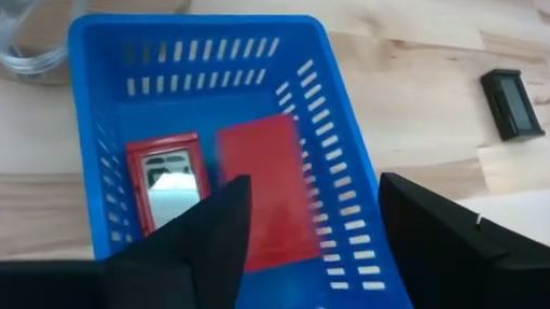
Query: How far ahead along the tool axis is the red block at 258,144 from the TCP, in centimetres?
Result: That'd be 6.0 cm.
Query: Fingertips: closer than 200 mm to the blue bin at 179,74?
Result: Yes.
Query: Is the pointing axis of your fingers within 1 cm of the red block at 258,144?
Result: No.
